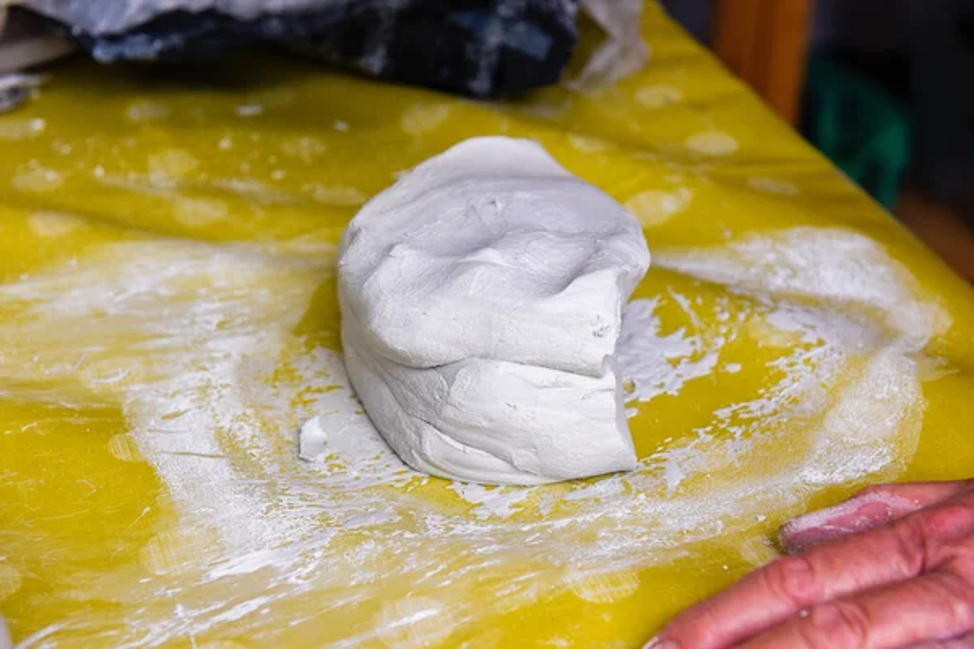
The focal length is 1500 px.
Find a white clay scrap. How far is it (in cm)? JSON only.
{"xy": [494, 317], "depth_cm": 55.2}
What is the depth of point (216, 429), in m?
0.600
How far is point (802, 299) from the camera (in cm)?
67.8
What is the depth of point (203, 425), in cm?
60.1
